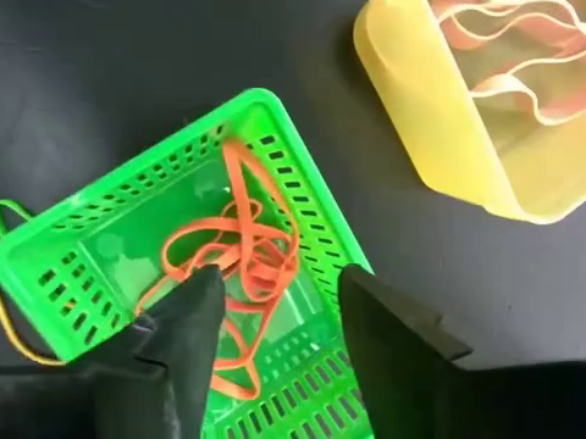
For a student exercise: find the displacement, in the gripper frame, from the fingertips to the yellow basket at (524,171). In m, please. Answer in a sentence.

You'd move 0.127 m to the right, 0.008 m up and 0.097 m forward.

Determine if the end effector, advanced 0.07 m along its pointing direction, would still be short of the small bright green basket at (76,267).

no

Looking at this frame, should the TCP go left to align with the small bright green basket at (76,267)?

yes

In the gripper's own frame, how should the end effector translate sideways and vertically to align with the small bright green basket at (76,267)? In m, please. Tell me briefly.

Go 0.086 m to the left and 0.026 m down.

